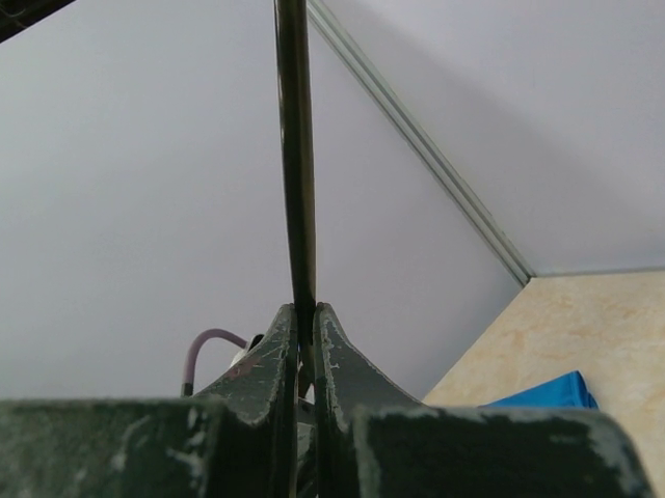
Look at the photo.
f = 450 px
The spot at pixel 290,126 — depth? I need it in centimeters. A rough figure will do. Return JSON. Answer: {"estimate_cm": 10}
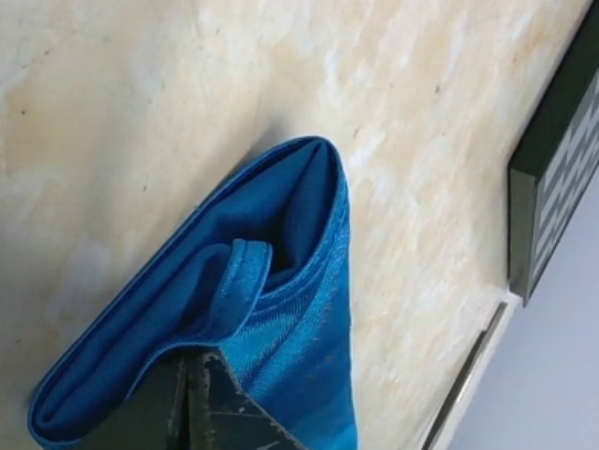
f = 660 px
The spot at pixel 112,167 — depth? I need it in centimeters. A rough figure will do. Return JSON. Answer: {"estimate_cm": 11}
